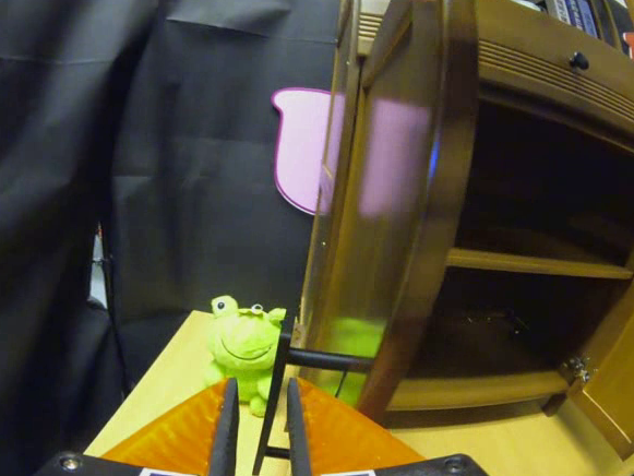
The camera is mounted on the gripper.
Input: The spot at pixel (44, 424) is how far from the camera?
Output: about 33.3cm
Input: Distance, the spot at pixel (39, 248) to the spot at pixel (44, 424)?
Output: about 32.1cm
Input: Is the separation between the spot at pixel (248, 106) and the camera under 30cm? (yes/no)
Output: no
